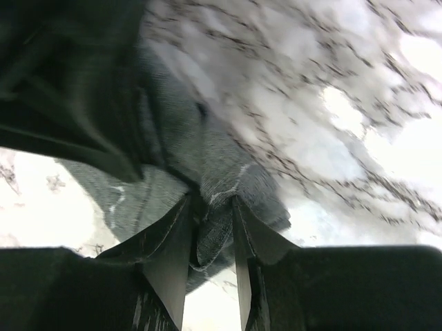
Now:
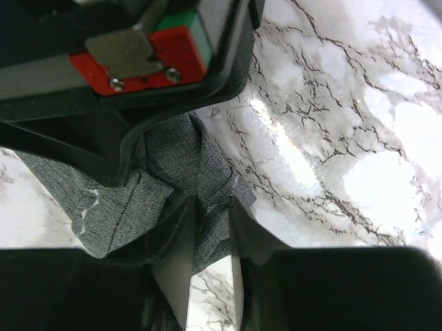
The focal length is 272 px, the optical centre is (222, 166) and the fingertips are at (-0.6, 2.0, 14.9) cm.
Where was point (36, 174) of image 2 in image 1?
[74, 176]
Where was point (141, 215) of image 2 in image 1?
[159, 211]
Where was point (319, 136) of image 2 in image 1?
[348, 106]
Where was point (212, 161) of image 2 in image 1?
[212, 151]
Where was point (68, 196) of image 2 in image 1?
[100, 194]
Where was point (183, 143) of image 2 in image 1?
[192, 133]
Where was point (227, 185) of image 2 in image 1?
[230, 174]
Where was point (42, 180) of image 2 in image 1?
[78, 181]
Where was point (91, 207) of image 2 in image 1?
[118, 203]
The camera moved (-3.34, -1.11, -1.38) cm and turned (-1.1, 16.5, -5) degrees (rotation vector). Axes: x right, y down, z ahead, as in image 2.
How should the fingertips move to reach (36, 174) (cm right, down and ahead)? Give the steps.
Match in image 1: (74, 176)
Lens distortion: small
With the camera's turn undone = (74, 176) rotated by (1.1, -16.5, 5) degrees = (-51, 152)
Parallax in x = -51 - 36 = -87 px
Pixels from centre = -51 - 222 = -273 px
Depth = (focal length * move right - pixels from centre * move ahead) / parallax = (272 * (-3.34) - (-273) * (-1.38)) / (-87) = (-908.48 - 376.74) / (-87) = -1285.22 / (-87) = 14.8 cm
Right of the camera: about -10.3 cm
Down from the camera: about 0.4 cm
From the fingertips = (right, down, depth) - fingertips = (-10.3, 0.4, 14.8) - (-0.6, 2.0, 14.9) = (-9.7, -1.6, -0.1) cm
Between the fingers? no
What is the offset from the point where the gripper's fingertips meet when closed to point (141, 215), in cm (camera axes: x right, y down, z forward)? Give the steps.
Match in image 1: (159, 211)
Lens distortion: small
With the camera's turn undone = (159, 211) rotated by (1.1, -16.5, 5) degrees = (64, 201)
Parallax in x = 64 - 141 = -77 px
Pixels from centre = 64 - 222 = -158 px
Depth = (focal length * move right - pixels from centre * move ahead) / parallax = (272 * (-3.34) - (-158) * (-1.38)) / (-77) = (-908.48 - 218.04) / (-77) = -1126.52 / (-77) = 14.6 cm
Right of the camera = (x - centre x) * depth / focal length = (141 - 222) * 14.6 / 272 = -4.3 cm
Down from the camera = (y - centre y) * depth / focal length = (215 - 166) * 14.6 / 272 = 2.6 cm
From the fingertips = (right, down, depth) - fingertips = (-4.3, 2.6, 14.6) - (-0.6, 2.0, 14.9) = (-3.7, 0.6, -0.3) cm
Between the fingers? maybe
